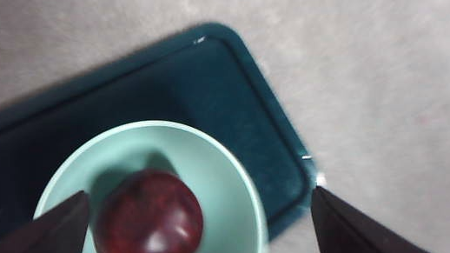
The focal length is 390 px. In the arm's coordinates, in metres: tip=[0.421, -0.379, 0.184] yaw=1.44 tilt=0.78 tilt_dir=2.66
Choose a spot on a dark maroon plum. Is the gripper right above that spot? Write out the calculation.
Dark maroon plum: at (148, 225)
Where the gripper would land: (145, 223)
Offset right in the picture ≈ 0.001 m
Offset up in the picture ≈ -0.002 m
Picture right, in the arm's axes = (cos(yaw), sin(yaw)) = (cos(1.44), sin(1.44)) = (0.130, 0.991)
Picture up, in the arm's axes = (-sin(yaw), cos(yaw)) = (-0.991, 0.130)
Move = offset right × picture right + offset up × picture up = 0.001 × (0.130, 0.991) + (-0.002) × (-0.991, 0.130) = (0.002, 0.001) m
Goal = tip + move = (0.421, -0.379) + (0.002, 0.001) = (0.423, -0.378) m
Distance to move = √(0.002² + 0.001²) = 0.002 m
Lined up (within 0.02 m)? 0.002 < 0.02, so yes
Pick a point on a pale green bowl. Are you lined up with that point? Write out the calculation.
Pale green bowl: at (240, 183)
Where the gripper would land: (145, 223)
Offset right in the picture ≈ 0.053 m
Offset up in the picture ≈ 0.022 m
Picture right, in the arm's axes = (cos(yaw), sin(yaw)) = (cos(1.44), sin(1.44)) = (0.130, 0.991)
Picture up, in the arm's axes = (-sin(yaw), cos(yaw)) = (-0.991, 0.130)
Move = offset right × picture right + offset up × picture up = 0.053 × (0.130, 0.991) + 0.022 × (-0.991, 0.130) = (-0.015, 0.055) m
Goal = tip + move = (0.421, -0.379) + (-0.015, 0.055) = (0.406, -0.324) m
Distance to move = √((-0.015)² + 0.055²) = 0.057 m
Lined up (within 0.02 m)? 0.057 ≥ 0.02, so no
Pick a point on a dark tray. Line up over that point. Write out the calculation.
Dark tray: at (221, 86)
Where the gripper would land: (145, 223)
Offset right in the picture ≈ 0.061 m
Offset up in the picture ≈ 0.104 m
Picture right, in the arm's axes = (cos(yaw), sin(yaw)) = (cos(1.44), sin(1.44)) = (0.130, 0.991)
Picture up, in the arm's axes = (-sin(yaw), cos(yaw)) = (-0.991, 0.130)
Move = offset right × picture right + offset up × picture up = 0.061 × (0.130, 0.991) + 0.104 × (-0.991, 0.130) = (-0.095, 0.074) m
Goal = tip + move = (0.421, -0.379) + (-0.095, 0.074) = (0.326, -0.305) m
Distance to move = √((-0.095)² + 0.074²) = 0.120 m
Lined up to begin with (within 0.02 m)? 0.120 ≥ 0.02, so no
